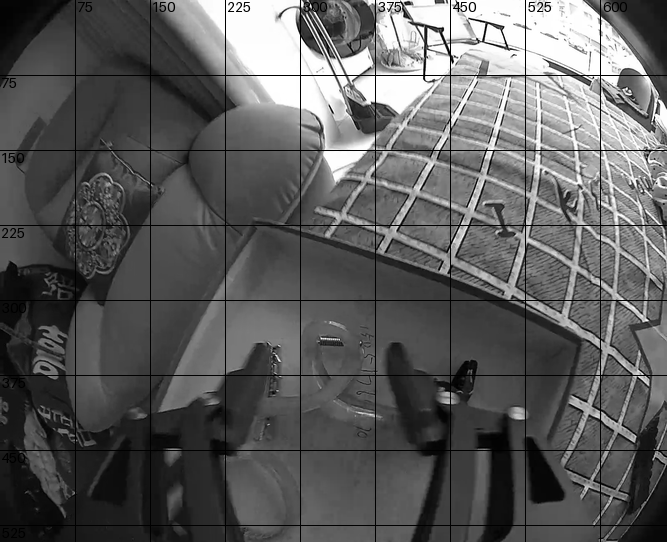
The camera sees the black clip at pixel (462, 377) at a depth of 0.105 metres.
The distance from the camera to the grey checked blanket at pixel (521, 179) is 0.139 metres.
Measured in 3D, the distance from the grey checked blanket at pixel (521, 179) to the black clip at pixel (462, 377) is 0.151 metres.
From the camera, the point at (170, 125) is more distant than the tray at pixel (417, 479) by 0.507 metres.
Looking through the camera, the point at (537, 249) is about 0.120 metres away.
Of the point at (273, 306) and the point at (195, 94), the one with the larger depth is the point at (195, 94).
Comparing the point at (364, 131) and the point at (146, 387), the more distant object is the point at (364, 131).
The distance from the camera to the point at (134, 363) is 0.400 metres.
